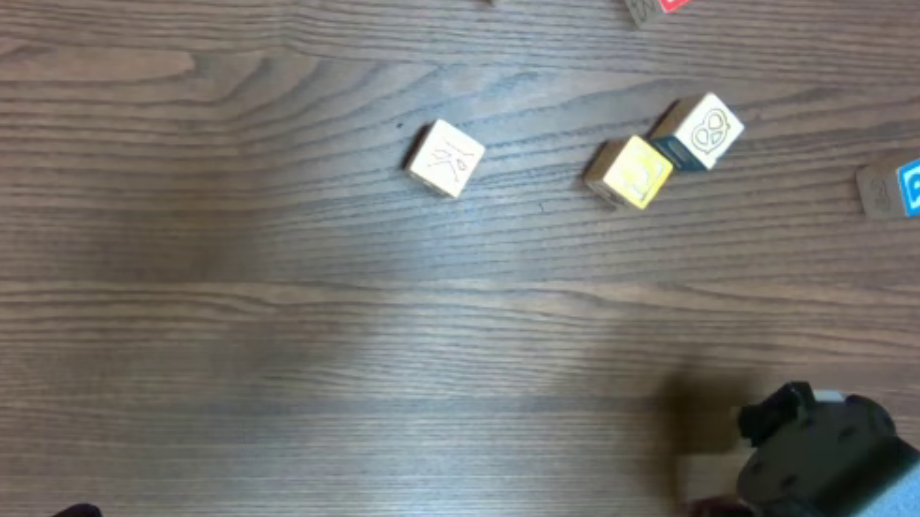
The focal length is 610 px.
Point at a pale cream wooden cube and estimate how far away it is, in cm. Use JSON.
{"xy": [448, 154], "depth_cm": 31.4}
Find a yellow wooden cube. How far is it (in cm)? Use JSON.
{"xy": [628, 173], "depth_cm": 32.7}
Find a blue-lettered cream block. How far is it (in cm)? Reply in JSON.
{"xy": [907, 184], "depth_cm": 34.8}
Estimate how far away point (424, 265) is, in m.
0.355
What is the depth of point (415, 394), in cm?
37.0
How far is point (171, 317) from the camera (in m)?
0.343
